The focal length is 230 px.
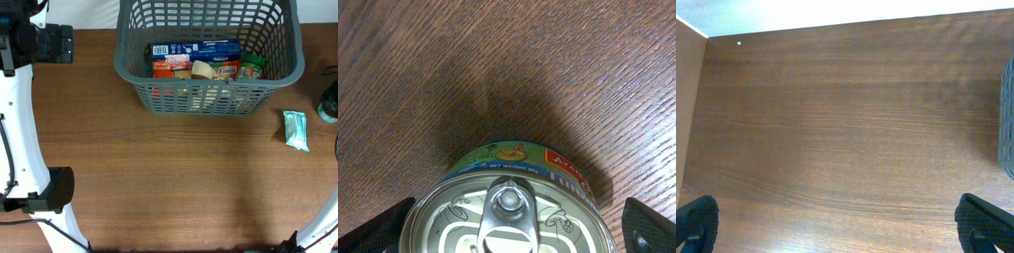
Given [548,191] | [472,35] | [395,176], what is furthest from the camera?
[395,176]

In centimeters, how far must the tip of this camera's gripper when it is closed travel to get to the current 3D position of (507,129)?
3.4

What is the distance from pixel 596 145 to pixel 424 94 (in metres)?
0.077

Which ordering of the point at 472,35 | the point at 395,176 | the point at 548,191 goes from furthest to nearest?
the point at 395,176 → the point at 472,35 → the point at 548,191

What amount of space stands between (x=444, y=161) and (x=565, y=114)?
2.34 inches

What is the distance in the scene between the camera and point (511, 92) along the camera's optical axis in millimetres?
95

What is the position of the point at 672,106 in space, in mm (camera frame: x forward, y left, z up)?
(85, -65, 8)

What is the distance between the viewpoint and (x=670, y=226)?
0.066 metres

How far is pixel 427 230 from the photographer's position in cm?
7.6

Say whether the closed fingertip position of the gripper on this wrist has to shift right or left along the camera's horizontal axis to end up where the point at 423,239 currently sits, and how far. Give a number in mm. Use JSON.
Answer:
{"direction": "left", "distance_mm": 34}

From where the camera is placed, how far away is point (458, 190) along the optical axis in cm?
7.2

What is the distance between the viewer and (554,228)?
0.233ft

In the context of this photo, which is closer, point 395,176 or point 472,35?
point 472,35

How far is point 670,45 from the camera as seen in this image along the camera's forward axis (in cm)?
8.0

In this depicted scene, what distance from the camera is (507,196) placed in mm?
70

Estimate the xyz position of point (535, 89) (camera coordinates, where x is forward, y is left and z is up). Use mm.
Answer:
(93, -12, 15)

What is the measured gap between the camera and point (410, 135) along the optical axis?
10.9 cm

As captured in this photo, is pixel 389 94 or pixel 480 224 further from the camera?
pixel 389 94

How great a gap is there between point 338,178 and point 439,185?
8.3 cm

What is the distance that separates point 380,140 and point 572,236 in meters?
0.094

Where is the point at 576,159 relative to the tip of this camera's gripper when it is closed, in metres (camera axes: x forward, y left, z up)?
(0.004, -0.024, 0.020)

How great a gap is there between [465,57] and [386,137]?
0.054 metres

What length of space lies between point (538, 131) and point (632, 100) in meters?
0.040

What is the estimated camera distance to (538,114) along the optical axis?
3.77 inches

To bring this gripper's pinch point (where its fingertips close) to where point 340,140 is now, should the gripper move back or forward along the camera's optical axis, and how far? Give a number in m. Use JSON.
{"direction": "forward", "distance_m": 0.021}

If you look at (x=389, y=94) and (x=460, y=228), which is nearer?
(x=460, y=228)

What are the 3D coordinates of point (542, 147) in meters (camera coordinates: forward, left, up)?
(0.093, -0.015, -0.009)
